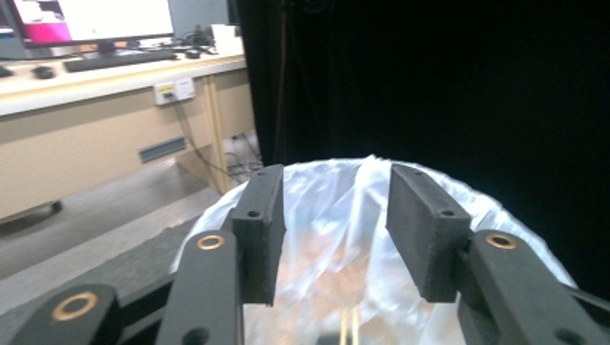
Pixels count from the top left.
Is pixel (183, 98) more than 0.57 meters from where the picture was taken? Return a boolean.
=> true
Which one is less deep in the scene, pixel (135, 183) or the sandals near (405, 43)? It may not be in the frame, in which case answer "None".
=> None
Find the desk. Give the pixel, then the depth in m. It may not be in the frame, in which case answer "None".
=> (108, 130), 1.23 meters
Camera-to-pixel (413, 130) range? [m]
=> 1.15 meters
